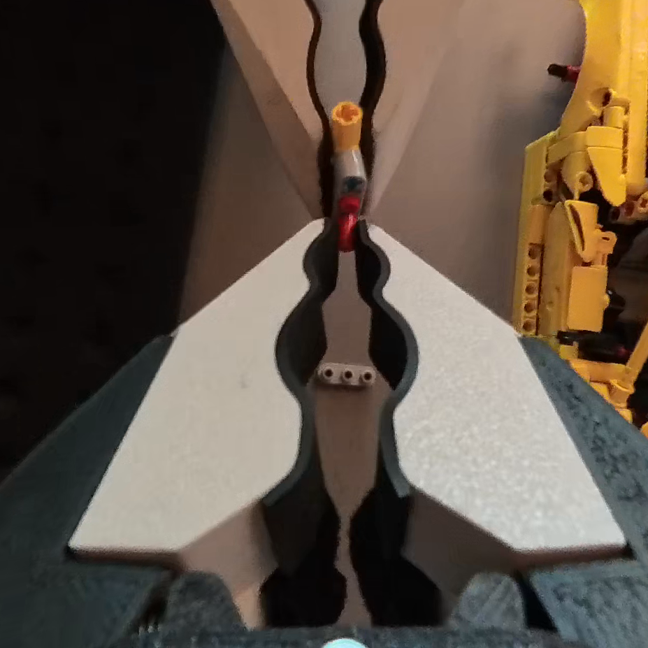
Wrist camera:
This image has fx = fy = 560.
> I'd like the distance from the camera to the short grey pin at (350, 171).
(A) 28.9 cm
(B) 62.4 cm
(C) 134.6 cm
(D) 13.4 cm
D
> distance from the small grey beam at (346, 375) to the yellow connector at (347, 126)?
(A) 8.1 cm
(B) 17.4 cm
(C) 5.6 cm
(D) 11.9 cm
D
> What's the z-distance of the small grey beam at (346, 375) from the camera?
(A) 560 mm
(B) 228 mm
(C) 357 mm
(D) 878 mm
B
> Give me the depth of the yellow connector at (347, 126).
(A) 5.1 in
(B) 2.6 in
A
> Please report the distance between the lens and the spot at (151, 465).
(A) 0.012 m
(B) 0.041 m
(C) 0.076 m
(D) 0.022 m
C
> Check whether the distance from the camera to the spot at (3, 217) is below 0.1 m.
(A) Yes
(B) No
B
